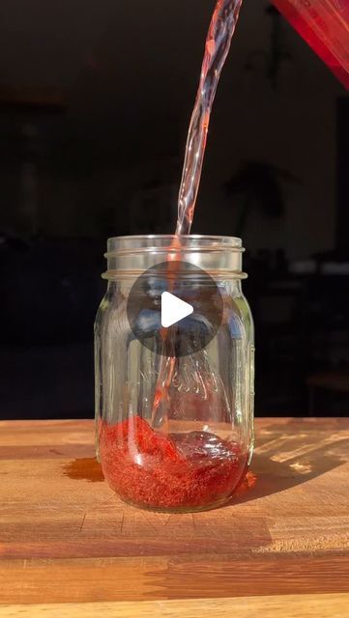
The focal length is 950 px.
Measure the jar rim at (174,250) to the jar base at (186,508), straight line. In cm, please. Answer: A straight line from the jar rim at (174,250) to the jar base at (186,508) would be 12.2 centimetres long.
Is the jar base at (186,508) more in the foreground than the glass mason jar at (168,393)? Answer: yes
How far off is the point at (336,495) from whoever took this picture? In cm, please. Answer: The point at (336,495) is at a depth of 47.0 centimetres.
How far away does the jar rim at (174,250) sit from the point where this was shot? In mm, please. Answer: Looking through the camera, the jar rim at (174,250) is about 457 millimetres away.
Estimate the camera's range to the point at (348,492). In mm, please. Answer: The z-distance from the camera to the point at (348,492) is 474 millimetres.
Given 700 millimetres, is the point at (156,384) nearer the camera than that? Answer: yes
